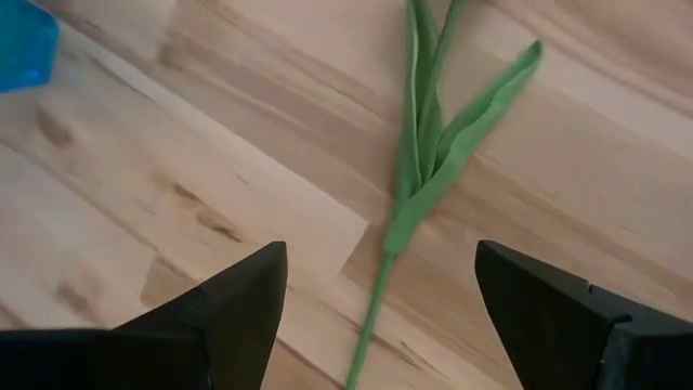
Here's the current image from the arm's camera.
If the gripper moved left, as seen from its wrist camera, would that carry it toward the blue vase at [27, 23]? Yes.
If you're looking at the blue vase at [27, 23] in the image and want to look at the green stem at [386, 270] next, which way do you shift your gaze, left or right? Right.
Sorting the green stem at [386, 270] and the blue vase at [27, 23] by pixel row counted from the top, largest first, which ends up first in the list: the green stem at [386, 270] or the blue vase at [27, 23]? The green stem.
